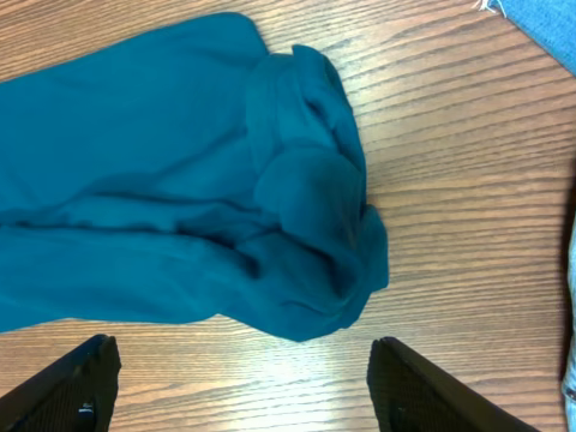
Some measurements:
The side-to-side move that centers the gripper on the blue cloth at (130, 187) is 0.104m left.
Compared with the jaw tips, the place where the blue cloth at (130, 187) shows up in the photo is higher.
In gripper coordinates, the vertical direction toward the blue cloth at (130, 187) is down.
